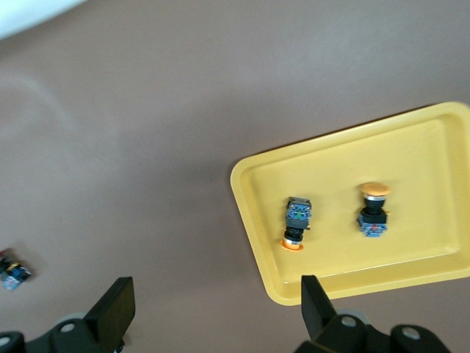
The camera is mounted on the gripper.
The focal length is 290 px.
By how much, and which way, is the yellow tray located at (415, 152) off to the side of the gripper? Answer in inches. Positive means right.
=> +10.6
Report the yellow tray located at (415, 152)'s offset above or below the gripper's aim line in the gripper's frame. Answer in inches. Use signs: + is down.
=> -2.6
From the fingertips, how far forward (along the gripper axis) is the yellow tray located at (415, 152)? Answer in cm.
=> 24.7
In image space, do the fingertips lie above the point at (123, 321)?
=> yes
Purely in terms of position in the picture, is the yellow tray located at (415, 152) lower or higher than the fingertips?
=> higher
